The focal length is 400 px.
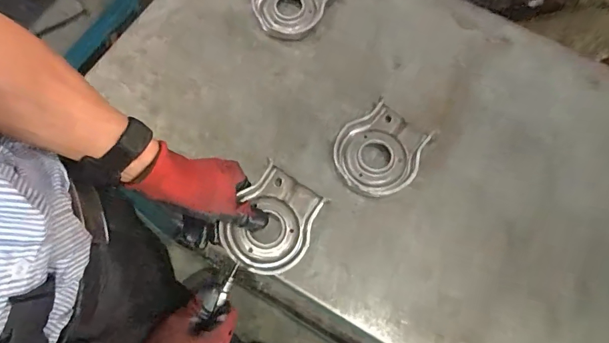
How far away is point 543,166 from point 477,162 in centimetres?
8.4

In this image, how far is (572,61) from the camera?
612mm

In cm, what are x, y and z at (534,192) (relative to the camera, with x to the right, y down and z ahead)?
(28.9, 2.7, 52.2)

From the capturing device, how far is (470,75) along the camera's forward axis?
0.572 meters

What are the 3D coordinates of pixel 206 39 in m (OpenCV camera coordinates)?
(-0.145, -0.193, 0.589)

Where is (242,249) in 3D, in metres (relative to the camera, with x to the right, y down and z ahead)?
(-0.072, 0.091, 0.460)

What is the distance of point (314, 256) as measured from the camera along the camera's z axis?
0.478 meters

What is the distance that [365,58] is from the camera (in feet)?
1.916

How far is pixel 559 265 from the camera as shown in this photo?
48.7 centimetres

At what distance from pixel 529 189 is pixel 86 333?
0.518 meters

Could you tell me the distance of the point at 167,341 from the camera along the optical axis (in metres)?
0.394

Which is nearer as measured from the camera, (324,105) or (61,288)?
(61,288)

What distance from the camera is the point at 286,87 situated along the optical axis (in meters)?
0.565

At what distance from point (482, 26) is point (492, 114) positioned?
154 millimetres

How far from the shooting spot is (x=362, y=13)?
0.629m

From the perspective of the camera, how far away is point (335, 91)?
56.5 centimetres

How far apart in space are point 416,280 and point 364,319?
0.256ft

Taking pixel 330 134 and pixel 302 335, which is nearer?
pixel 330 134

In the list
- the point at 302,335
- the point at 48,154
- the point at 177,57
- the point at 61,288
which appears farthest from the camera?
the point at 302,335

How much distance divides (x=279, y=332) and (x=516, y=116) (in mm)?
845

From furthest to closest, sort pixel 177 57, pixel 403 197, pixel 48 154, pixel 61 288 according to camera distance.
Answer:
pixel 177 57, pixel 403 197, pixel 48 154, pixel 61 288

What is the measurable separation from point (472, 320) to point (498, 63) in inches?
14.00
